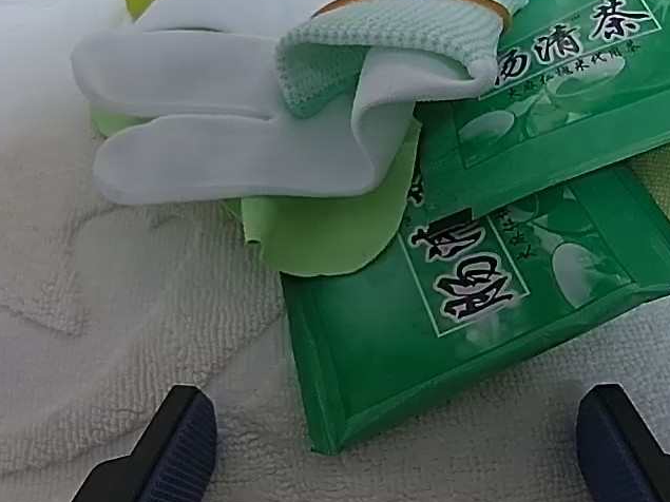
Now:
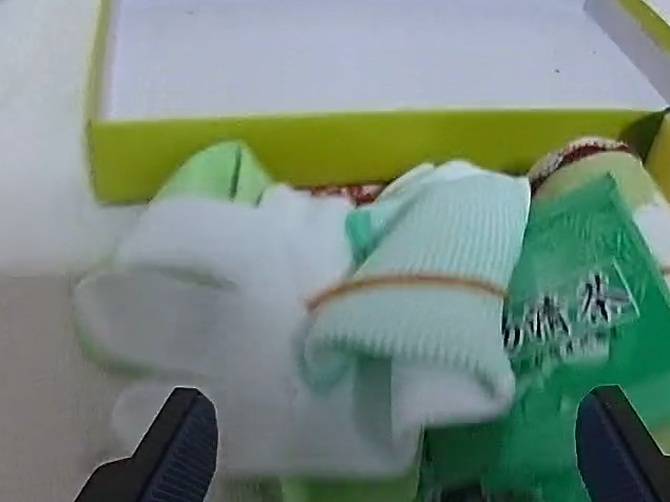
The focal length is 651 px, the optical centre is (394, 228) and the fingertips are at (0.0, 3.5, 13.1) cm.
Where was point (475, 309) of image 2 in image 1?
[460, 12]
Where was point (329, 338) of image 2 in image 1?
[301, 38]
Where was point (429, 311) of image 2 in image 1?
[407, 11]
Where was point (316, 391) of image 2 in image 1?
[295, 114]
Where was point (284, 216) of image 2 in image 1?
out of view
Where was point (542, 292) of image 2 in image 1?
[554, 23]
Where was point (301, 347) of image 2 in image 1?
[279, 65]
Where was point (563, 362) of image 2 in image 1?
[572, 76]
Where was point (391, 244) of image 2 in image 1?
out of view
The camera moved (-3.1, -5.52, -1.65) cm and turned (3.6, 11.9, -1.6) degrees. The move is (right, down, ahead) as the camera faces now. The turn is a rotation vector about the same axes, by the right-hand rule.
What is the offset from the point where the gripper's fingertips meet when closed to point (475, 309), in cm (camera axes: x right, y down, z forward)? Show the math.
In image 1: (460, 12)
Lens distortion: small
Without the rotation = (460, 12) rotated by (-3.6, -11.9, 1.6) degrees = (330, 57)
Disparity in y = 57 - 309 = -252 px
Pixels from centre = 57 - 228 = -171 px
Depth = (focal length * move down - pixels from centre * move ahead) / disparity = (651 * (-5.52) - (-171) * (-1.65)) / (-252) = (-3593.52 - 282.15) / (-252) = -3875.67 / (-252) = 15.4 cm
Right of the camera = (x - centre x) * depth / focal length = (475 - 394) * 15.4 / 651 = 1.9 cm
Down from the camera = (y - centre y) * depth / focal length = (309 - 228) * 15.4 / 651 = 1.9 cm
From the fingertips = (right, down, depth) - fingertips = (1.9, 1.9, 15.4) - (0.0, 3.5, 13.1) = (1.9, -1.6, 2.3) cm
Would closing now pinch that exact spot? no
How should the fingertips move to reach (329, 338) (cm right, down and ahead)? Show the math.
In image 1: (301, 38)
Lens distortion: small
Without the rotation = (301, 38) rotated by (-3.6, -11.9, 1.6) degrees = (165, 69)
Disparity in y = 69 - 338 = -269 px
Pixels from centre = 69 - 228 = -159 px
Depth = (focal length * move down - pixels from centre * move ahead) / disparity = (651 * (-5.52) - (-159) * (-1.65)) / (-269) = (-3593.52 - 262.35) / (-269) = -3855.87 / (-269) = 14.3 cm
Right of the camera = (x - centre x) * depth / focal length = (329 - 394) * 14.3 / 651 = -1.4 cm
Down from the camera = (y - centre y) * depth / focal length = (338 - 228) * 14.3 / 651 = 2.4 cm
From the fingertips = (right, down, depth) - fingertips = (-1.4, 2.4, 14.3) - (0.0, 3.5, 13.1) = (-1.4, -1.1, 1.2) cm
Would closing now pinch that exact spot? maybe
